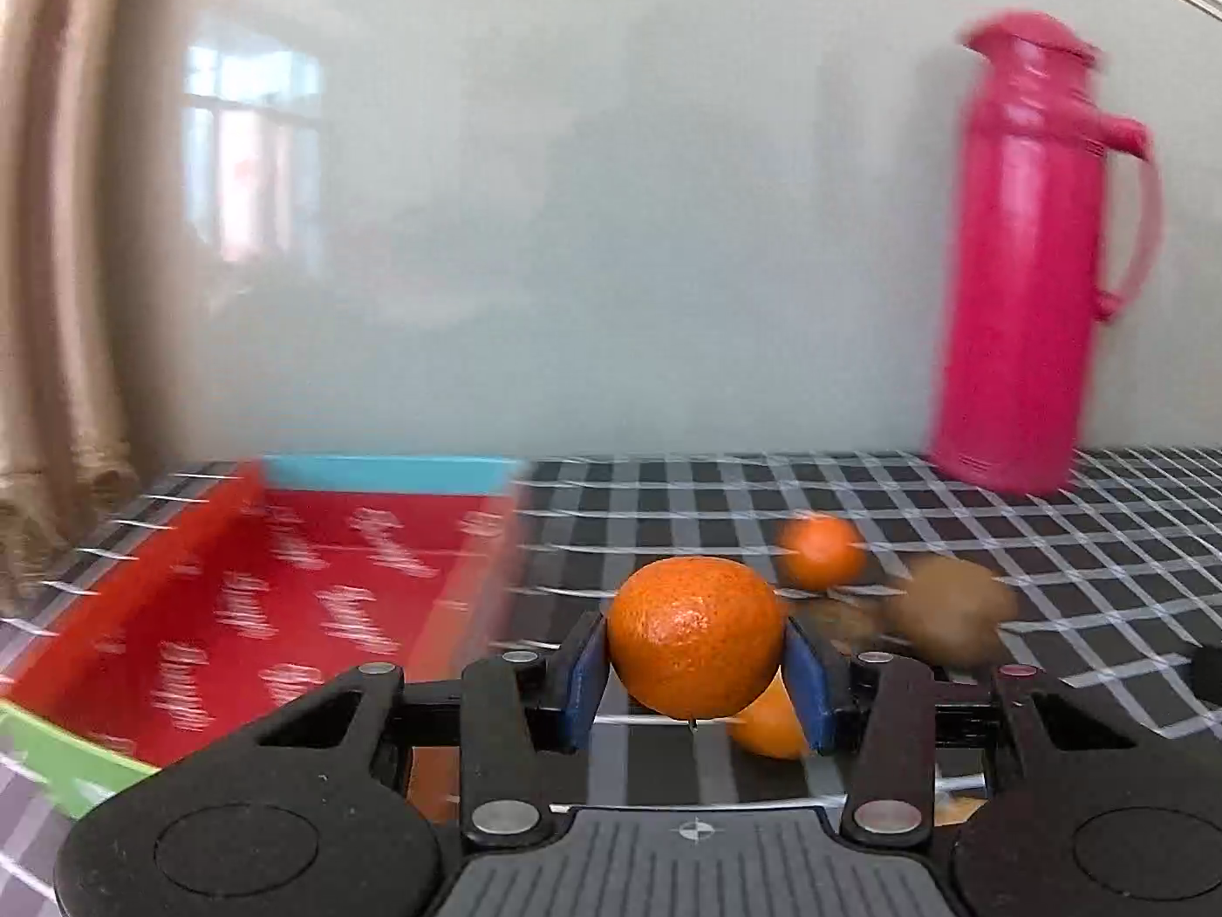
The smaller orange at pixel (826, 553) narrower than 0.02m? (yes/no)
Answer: no
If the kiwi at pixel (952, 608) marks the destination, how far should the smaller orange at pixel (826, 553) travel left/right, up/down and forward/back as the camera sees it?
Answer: right 0.046m, then down 0.018m, then back 0.062m
